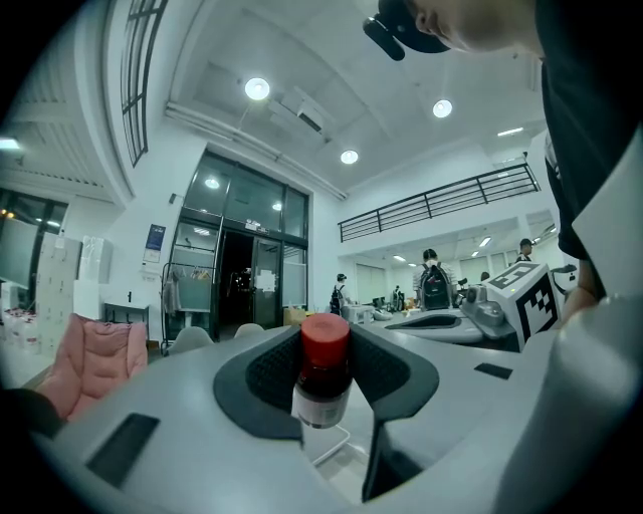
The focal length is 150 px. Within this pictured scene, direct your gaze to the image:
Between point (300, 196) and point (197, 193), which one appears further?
point (300, 196)

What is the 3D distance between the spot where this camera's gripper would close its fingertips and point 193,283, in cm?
373.5

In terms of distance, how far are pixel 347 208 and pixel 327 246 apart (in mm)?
1874

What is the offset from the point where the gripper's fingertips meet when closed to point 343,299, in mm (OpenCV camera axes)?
(503, 1206, 3709)

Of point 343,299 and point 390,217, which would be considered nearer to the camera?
point 343,299

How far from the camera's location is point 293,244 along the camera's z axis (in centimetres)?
480.3

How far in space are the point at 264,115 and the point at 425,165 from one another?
521.0 cm

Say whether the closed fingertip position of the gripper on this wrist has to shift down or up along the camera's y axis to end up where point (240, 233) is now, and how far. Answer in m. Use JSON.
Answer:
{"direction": "up", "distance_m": 0.516}

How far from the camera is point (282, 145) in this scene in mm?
4344

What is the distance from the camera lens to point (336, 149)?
15.250ft

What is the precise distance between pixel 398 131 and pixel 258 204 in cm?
488.1

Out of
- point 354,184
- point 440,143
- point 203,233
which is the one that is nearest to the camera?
point 203,233

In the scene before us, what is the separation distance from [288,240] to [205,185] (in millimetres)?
2824

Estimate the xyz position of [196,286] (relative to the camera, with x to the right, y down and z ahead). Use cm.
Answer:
(-268.4, 74.7, 261.1)

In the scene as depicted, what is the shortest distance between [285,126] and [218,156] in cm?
210.9

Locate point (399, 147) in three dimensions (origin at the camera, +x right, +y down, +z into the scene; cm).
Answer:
(256.8, -354.4, 422.0)

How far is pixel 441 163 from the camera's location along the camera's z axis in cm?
360.4

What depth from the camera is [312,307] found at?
181.84 inches

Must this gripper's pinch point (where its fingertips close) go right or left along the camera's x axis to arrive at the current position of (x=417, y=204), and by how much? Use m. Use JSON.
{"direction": "right", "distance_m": 2.831}

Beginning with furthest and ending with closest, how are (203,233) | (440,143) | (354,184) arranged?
(354,184)
(440,143)
(203,233)

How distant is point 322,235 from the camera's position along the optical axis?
17.782 feet

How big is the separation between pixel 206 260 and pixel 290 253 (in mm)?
2454

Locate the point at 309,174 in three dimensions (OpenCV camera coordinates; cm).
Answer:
(-47.8, -274.4, 501.4)

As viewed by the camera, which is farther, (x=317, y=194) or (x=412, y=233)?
(x=317, y=194)

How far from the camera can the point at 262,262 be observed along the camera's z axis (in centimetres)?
392.8

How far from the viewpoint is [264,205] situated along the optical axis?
4.394 m

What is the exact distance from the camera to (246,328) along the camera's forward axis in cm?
148.4
